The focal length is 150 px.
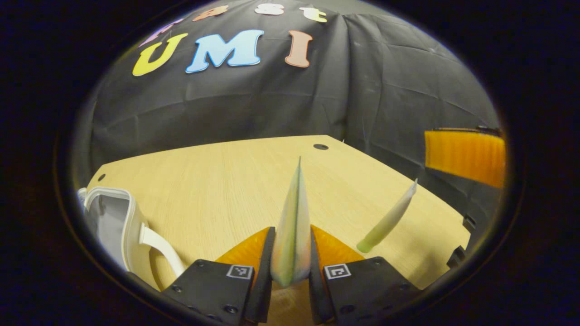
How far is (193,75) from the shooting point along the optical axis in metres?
0.485

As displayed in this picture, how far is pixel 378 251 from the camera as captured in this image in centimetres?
18.2

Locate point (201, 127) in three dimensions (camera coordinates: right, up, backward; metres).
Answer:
(-0.480, 0.239, -0.661)

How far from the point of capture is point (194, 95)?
21.93 inches

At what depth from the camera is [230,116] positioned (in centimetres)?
69.8

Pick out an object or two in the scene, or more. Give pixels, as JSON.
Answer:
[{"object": "wooden table", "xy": [217, 180]}, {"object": "pale green tube", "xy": [294, 199]}, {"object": "open white suitcase", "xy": [132, 212]}]

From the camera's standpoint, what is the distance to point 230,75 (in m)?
0.571

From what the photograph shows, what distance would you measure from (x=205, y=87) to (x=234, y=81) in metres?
0.163

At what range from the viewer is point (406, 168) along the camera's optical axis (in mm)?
596

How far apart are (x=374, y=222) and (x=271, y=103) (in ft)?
2.542

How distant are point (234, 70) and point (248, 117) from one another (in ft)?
1.062

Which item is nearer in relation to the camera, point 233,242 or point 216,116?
point 233,242

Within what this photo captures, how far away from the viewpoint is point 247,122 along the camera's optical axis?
0.747 metres

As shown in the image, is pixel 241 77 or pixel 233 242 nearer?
pixel 233 242

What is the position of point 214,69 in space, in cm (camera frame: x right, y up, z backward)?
(-40.3, 58.8, -52.0)

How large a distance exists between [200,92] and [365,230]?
0.921m

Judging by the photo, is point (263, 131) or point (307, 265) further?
point (263, 131)

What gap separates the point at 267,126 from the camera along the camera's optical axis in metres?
0.800
